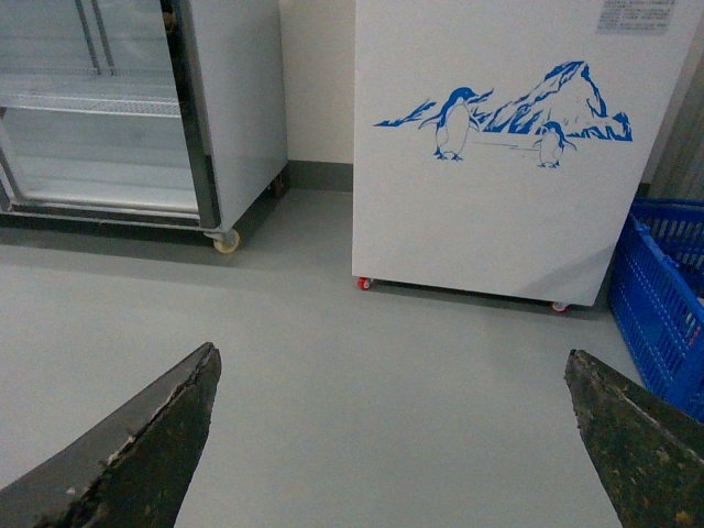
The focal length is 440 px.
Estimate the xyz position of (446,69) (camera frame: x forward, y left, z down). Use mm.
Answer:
(713, -154, -327)

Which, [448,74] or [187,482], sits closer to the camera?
[187,482]

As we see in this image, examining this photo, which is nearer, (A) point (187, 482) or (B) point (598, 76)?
(A) point (187, 482)

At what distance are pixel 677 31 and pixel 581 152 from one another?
197mm

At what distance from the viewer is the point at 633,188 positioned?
0.745 metres

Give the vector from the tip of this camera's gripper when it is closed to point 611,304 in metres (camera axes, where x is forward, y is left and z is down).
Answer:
(0.843, -0.554, 0.052)

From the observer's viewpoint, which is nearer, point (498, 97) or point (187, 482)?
point (187, 482)

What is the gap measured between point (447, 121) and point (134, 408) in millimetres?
764

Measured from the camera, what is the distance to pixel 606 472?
8.5 cm

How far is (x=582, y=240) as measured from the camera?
80.9cm

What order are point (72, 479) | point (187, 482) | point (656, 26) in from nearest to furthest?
point (72, 479)
point (187, 482)
point (656, 26)

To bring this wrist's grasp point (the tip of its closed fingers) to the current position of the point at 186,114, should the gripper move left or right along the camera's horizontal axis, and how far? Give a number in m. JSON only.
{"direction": "left", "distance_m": 0.337}

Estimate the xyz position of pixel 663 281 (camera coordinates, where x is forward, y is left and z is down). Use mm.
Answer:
(733, -526, 18)

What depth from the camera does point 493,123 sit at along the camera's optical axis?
74.1cm

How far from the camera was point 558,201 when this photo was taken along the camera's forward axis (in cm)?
78.1

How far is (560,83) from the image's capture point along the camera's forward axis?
2.248 ft

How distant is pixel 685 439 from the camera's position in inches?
2.75

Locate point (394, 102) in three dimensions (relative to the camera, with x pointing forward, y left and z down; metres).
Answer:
(0.760, -0.074, -0.290)

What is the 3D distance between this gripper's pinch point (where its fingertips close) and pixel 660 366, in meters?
0.801

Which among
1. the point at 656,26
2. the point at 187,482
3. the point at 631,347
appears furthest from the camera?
the point at 631,347

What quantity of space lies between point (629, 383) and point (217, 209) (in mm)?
976

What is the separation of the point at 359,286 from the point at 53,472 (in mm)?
972

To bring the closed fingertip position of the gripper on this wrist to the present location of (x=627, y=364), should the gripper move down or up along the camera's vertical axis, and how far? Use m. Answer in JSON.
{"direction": "down", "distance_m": 0.162}

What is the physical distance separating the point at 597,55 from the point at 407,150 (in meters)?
0.323

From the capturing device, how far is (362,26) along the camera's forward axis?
28.19 inches

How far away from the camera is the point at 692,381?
650 millimetres

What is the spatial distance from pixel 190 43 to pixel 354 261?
521 millimetres
